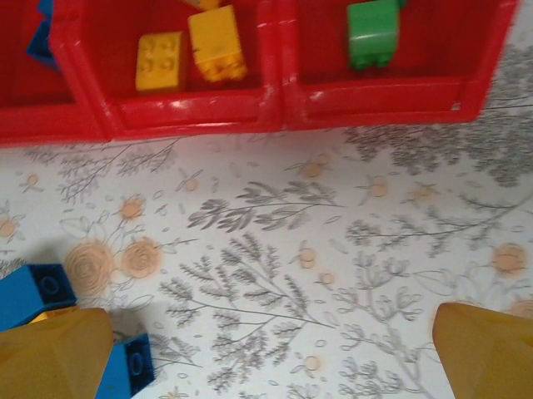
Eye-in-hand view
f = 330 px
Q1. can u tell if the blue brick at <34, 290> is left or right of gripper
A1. left

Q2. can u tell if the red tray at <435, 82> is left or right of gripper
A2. right

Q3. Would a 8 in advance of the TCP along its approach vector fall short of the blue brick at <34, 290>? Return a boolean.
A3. False

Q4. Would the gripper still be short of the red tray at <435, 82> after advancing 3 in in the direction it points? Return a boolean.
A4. True

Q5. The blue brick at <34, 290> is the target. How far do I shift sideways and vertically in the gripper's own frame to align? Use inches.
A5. left by 6.0, down by 2.7

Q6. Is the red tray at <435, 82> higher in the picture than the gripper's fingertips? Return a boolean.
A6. True

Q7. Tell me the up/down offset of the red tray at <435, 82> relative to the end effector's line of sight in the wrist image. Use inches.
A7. up by 2.1

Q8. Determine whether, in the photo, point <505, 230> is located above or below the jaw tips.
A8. Above

